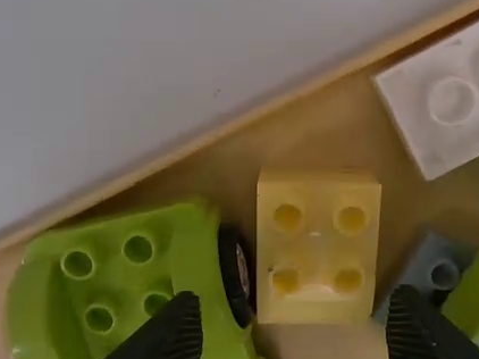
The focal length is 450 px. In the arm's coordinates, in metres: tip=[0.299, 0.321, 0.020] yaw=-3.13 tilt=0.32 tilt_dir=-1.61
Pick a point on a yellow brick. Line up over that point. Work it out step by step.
Yellow brick: at (318, 258)
Going straight down, the gripper lands at: (295, 265)
Gap right in the image ≈ 0.006 m
Gap up in the image ≈ 0.002 m
Image right, in the arm's axes = (cos(yaw), sin(yaw)) = (cos(-3.13), sin(-3.13)) = (-1.000, -0.012)
Image up, in the arm's axes = (-sin(yaw), cos(yaw)) = (0.012, -1.000)
Move = gap right × image right + gap up × image up = 0.006 × (-1.000, -0.012) + 0.002 × (0.012, -1.000) = (-0.006, -0.002) m
Goal = tip + move = (0.299, 0.321) + (-0.006, -0.002) = (0.293, 0.319) m
Length of the move = √((-0.006)² + (-0.002)²) = 0.006 m
Already lined up (within 0.02 m)? 0.006 < 0.02, so yes
